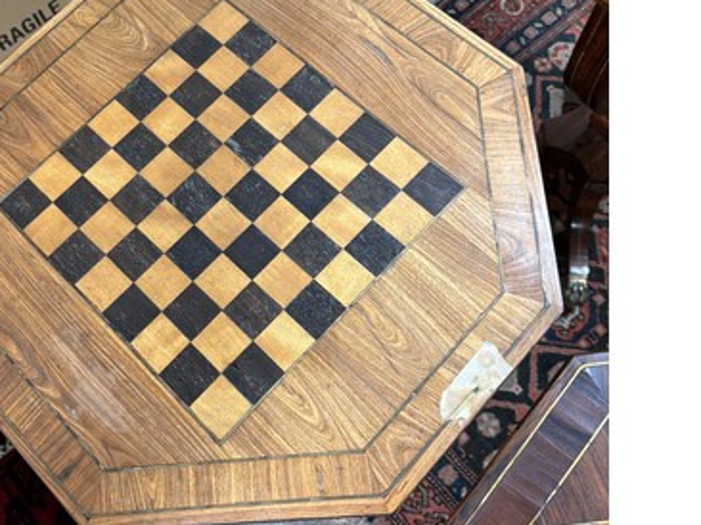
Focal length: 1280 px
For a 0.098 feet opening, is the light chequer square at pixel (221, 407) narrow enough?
No
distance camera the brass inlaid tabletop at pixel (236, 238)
4.3 feet
